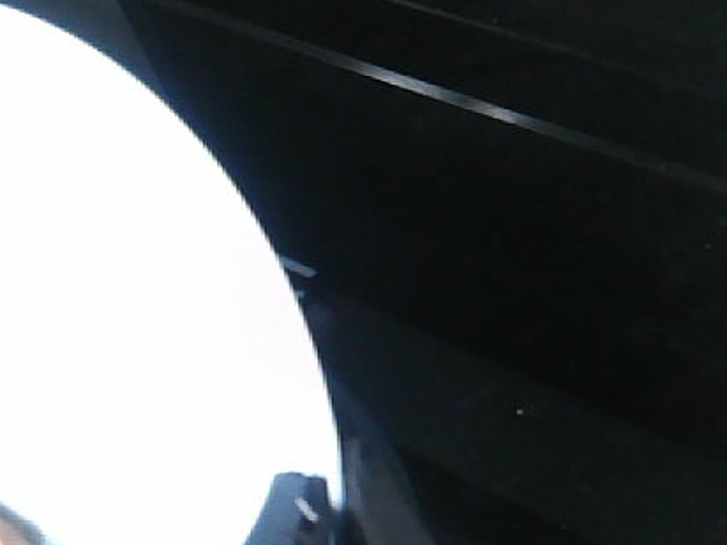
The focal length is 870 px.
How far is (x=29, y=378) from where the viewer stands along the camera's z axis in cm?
15.7

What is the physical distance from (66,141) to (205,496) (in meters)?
0.062

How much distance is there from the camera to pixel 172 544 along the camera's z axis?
0.143m

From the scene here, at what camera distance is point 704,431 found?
186 millimetres

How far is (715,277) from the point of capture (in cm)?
19.9

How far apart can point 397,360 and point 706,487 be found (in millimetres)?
69

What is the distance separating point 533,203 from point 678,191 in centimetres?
3.3

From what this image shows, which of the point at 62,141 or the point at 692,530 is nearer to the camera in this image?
the point at 62,141

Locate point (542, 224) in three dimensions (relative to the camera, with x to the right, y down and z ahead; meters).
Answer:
(0.042, -0.011, 0.209)

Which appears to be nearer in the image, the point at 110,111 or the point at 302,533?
the point at 302,533

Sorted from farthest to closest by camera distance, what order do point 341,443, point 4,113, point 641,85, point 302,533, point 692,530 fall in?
point 641,85, point 692,530, point 4,113, point 341,443, point 302,533

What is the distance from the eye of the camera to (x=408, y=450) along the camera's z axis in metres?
0.193

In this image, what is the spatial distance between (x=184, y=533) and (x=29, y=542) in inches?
1.45

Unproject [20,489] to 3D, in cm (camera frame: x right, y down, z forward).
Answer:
(-6.5, 4.1, 16.0)

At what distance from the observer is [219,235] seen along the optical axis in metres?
0.128

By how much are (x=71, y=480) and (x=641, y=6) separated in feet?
0.576

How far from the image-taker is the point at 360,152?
0.222m

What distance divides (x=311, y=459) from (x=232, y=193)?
0.131 feet

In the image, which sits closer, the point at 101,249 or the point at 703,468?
the point at 101,249

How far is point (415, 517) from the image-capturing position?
9.7cm

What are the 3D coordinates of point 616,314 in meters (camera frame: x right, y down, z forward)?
(0.057, 0.010, 0.199)

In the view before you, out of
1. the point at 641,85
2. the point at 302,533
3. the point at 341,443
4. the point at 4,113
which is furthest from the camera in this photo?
the point at 641,85

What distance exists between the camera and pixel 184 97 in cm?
23.8
